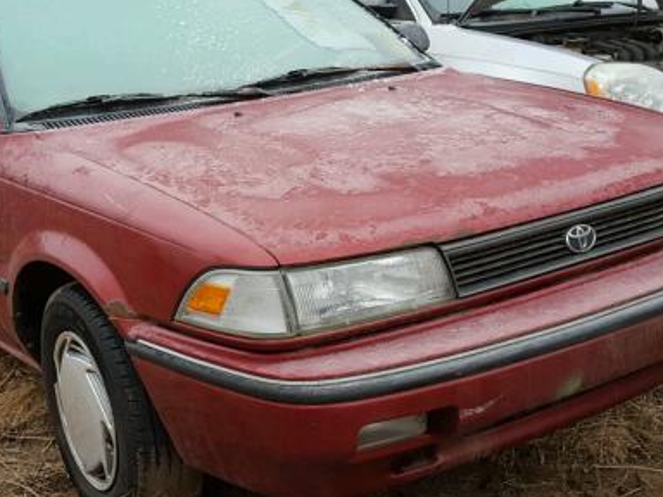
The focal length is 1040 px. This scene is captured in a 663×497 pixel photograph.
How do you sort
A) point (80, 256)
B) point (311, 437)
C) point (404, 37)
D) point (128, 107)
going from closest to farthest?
1. point (311, 437)
2. point (80, 256)
3. point (128, 107)
4. point (404, 37)

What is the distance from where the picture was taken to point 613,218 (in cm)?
251

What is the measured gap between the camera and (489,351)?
2.18 metres

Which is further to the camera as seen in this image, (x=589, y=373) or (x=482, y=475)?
(x=482, y=475)

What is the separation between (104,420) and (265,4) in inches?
64.0

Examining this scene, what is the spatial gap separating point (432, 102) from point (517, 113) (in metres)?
0.26

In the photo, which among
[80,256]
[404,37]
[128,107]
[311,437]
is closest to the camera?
[311,437]

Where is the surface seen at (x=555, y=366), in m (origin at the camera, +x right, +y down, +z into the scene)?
(0.48, 0.25, 2.25)

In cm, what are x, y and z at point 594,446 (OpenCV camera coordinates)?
(76, 57, 302)

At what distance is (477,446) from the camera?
2277mm

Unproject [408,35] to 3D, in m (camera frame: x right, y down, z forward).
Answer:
(0.30, -0.83, 4.07)

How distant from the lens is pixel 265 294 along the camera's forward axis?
84.5 inches

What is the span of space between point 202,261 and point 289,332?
24 centimetres

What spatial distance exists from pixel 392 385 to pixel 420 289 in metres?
0.24

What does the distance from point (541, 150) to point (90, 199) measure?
1.13 m

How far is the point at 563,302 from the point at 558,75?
2.98 meters

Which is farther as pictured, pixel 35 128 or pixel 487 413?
pixel 35 128

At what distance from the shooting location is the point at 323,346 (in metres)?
2.18

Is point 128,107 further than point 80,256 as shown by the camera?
Yes

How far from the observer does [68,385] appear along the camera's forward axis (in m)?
2.78

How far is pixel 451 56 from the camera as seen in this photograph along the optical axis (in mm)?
5530

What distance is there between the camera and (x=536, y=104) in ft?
10.2

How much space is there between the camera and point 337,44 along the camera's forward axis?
11.7ft
